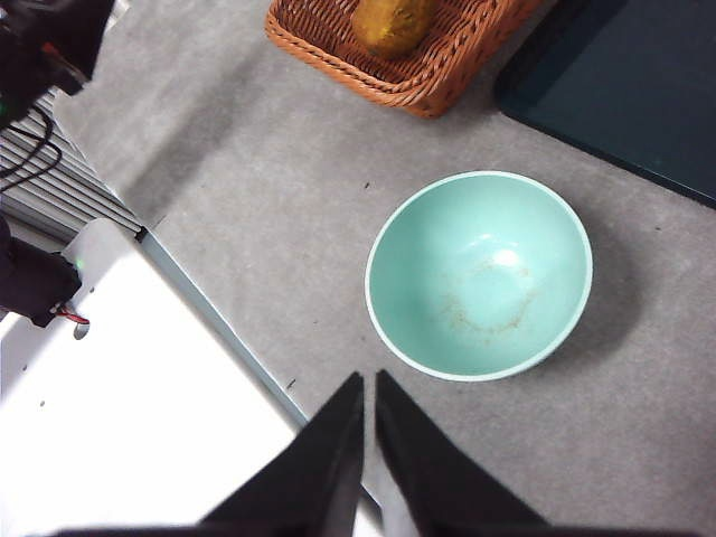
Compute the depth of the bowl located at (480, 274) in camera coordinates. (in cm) 32.1 cm.
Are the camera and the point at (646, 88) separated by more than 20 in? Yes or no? No.
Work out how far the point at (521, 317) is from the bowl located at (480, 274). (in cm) 3.8 cm.
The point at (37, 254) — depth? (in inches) 17.5 in.
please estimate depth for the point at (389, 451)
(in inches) 3.7 in.
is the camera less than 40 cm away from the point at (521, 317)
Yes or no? Yes.
